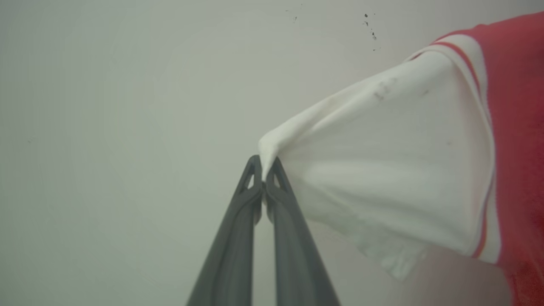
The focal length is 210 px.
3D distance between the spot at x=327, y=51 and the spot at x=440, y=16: 0.173 metres
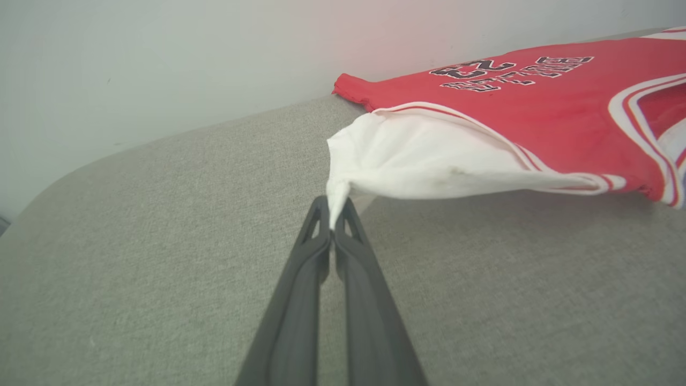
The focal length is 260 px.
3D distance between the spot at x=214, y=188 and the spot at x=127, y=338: 0.122 metres
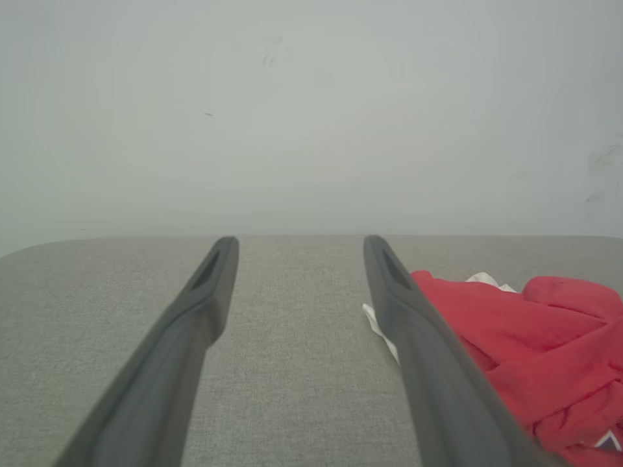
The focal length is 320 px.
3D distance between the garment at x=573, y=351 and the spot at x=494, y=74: 0.548 metres
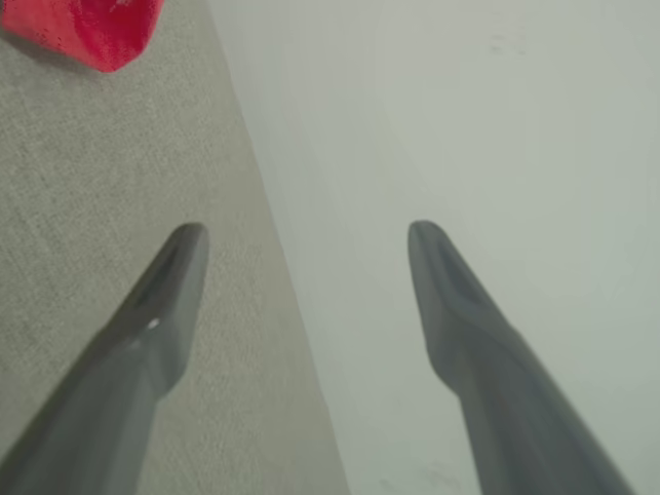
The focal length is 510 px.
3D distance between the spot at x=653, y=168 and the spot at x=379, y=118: 0.338 metres
